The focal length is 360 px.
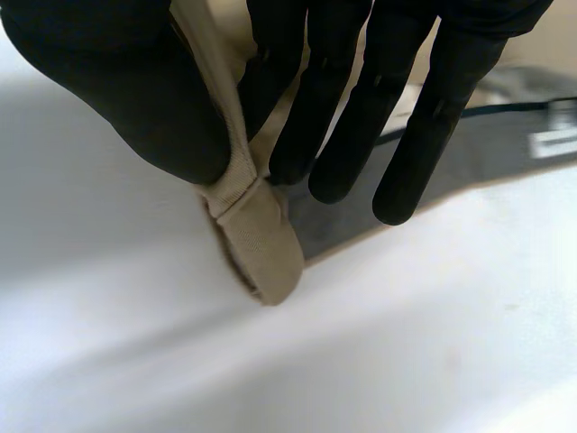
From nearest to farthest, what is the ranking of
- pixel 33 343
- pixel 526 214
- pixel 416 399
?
pixel 33 343
pixel 416 399
pixel 526 214

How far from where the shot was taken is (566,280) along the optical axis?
24.6 centimetres

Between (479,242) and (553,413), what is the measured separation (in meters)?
0.130

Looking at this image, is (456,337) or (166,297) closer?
(166,297)

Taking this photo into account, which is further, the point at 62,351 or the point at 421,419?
the point at 421,419

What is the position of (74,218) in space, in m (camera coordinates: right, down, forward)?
(-0.092, 0.002, 0.154)

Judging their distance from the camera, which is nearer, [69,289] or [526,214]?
[69,289]

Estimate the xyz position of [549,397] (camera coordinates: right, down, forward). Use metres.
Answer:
(0.176, 0.122, 0.234)

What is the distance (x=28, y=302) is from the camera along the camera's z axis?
149 millimetres

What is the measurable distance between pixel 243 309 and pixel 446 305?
120mm

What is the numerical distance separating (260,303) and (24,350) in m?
0.102

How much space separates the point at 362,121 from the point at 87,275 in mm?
134

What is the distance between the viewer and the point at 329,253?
184 mm

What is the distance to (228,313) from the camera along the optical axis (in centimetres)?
17.2

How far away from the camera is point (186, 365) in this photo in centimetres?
16.7

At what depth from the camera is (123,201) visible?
0.160 meters

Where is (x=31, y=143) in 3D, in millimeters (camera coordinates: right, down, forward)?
(-108, -30, 149)

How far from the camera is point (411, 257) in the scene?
0.200m

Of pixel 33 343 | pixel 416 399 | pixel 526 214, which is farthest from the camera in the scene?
pixel 526 214

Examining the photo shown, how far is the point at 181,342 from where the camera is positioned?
0.552ft

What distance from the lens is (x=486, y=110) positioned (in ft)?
0.749

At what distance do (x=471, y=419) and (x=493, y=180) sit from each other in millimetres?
147
